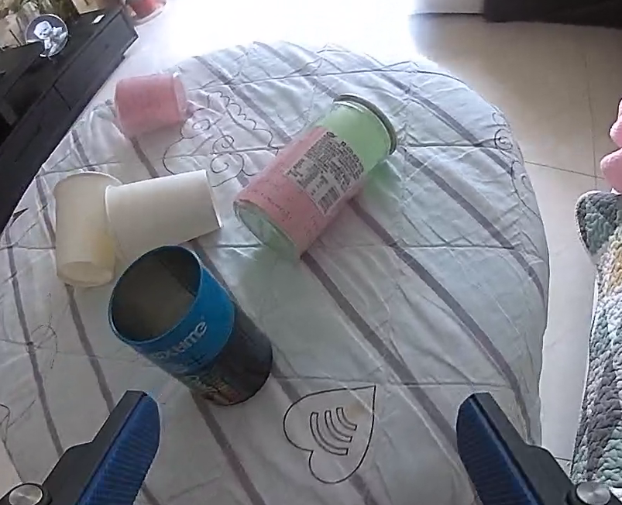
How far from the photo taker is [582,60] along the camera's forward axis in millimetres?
1447

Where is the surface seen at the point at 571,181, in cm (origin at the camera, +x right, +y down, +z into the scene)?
(72.9, -20.6, 119.1)

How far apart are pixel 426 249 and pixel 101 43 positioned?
2020 millimetres

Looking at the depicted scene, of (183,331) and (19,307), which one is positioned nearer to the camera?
(183,331)

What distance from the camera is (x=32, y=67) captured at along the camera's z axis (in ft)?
5.614

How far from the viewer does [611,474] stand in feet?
1.747

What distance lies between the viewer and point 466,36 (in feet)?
5.277

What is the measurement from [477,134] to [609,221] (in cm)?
53.3

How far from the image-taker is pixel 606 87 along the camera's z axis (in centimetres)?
136.0

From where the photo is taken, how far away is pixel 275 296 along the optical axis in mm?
368

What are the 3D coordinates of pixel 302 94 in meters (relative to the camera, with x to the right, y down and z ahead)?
(-0.009, -0.166, 0.486)

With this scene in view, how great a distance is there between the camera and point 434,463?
28.2 centimetres

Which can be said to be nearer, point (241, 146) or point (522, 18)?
point (241, 146)

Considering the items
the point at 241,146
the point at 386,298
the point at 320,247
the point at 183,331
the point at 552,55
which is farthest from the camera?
the point at 552,55

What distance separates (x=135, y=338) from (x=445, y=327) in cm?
20.6

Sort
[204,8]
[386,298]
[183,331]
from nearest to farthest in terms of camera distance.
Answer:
1. [183,331]
2. [386,298]
3. [204,8]

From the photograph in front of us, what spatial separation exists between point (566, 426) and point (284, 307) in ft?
2.724

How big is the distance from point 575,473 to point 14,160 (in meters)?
1.956

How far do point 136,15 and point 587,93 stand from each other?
7.034 ft

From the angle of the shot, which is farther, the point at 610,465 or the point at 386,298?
the point at 610,465

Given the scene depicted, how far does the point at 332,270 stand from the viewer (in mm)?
370

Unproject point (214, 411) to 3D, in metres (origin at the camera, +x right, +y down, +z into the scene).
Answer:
(-0.070, 0.115, 0.327)

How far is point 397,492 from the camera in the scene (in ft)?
0.909
